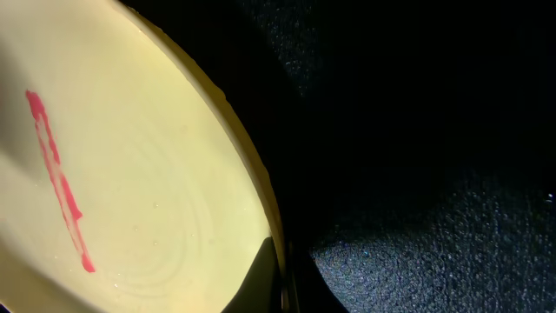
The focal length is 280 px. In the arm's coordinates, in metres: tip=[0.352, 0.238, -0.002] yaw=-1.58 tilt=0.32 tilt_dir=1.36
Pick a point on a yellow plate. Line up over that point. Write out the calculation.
Yellow plate: pixel (130, 174)
Spot straight below the gripper: (283, 240)
Error right in the image ~ -0.074 m
Error up in the image ~ 0.013 m
Image right, in the arm's axes = (cos(yaw), sin(yaw)) = (cos(-1.58), sin(-1.58)) = (-0.009, -1.000)
Image up, in the arm's axes = (-sin(yaw), cos(yaw)) = (1.000, -0.009)
Move = error right * image right + error up * image up = -0.074 * (-0.009, -1.000) + 0.013 * (1.000, -0.009) = (0.014, 0.074) m
New position = tip + move = (0.352, 0.238) + (0.014, 0.074) = (0.366, 0.312) m
Length of the move = sqrt(0.014**2 + 0.074**2) = 0.075 m
Lined up before moving (within 0.02 m)? 0.075 >= 0.02, so no
